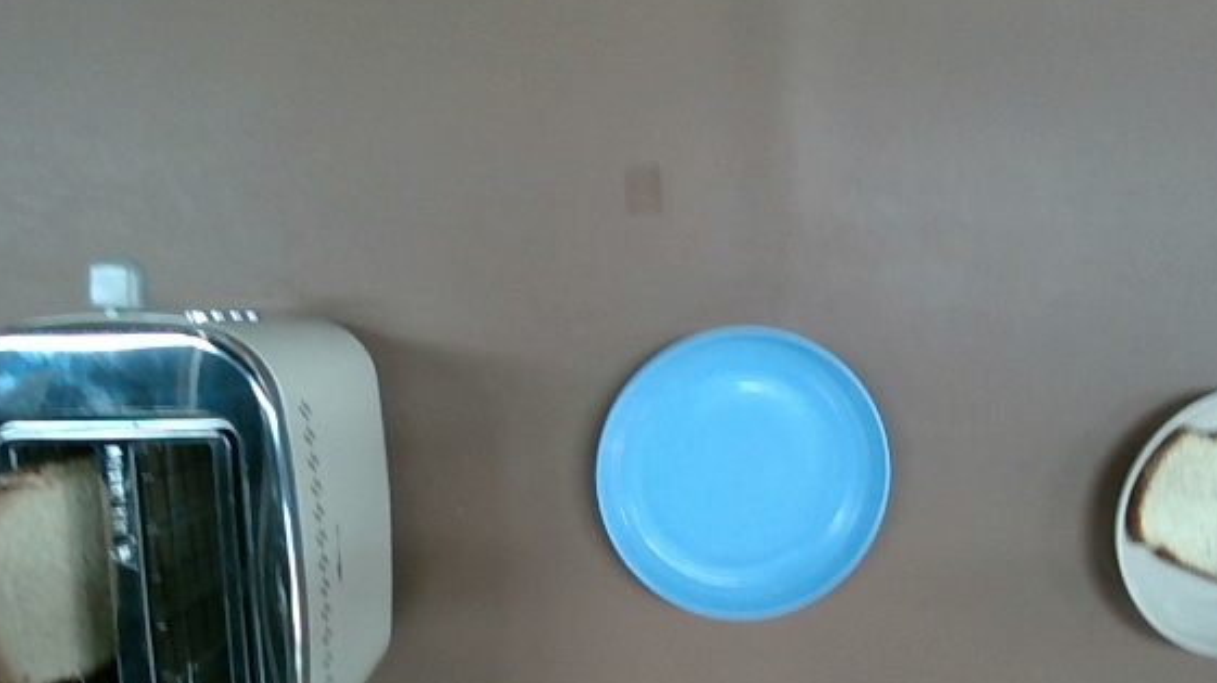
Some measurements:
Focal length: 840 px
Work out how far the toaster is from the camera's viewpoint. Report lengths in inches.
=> 15.2 inches
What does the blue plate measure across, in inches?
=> 7.9 inches
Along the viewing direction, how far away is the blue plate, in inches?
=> 22.9 inches
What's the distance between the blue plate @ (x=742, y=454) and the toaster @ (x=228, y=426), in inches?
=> 12.7 inches
